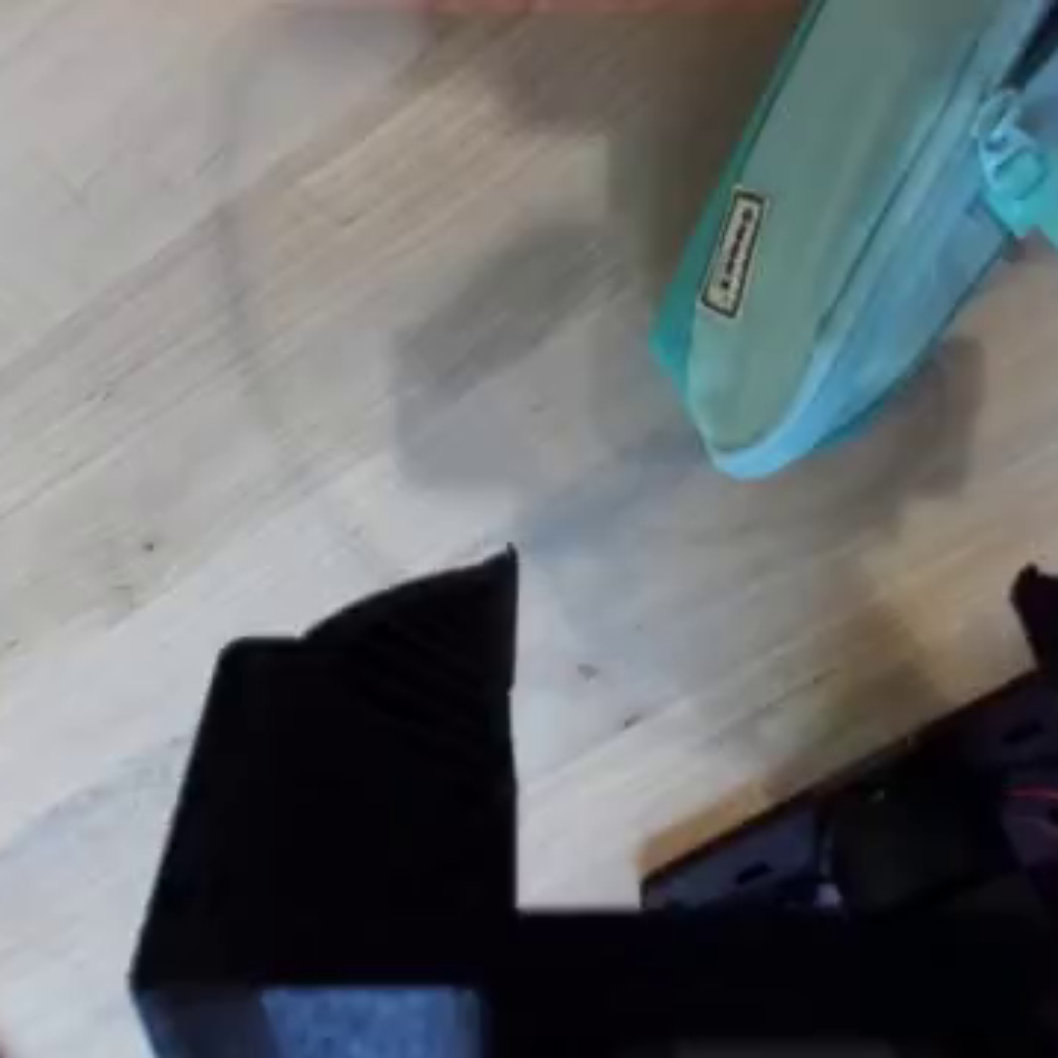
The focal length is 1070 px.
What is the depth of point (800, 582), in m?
0.383
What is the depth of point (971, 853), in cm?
35.7
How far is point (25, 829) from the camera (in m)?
0.419
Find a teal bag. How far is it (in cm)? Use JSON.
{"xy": [900, 166], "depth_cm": 25.5}
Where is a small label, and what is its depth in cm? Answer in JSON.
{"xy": [729, 269], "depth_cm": 30.5}
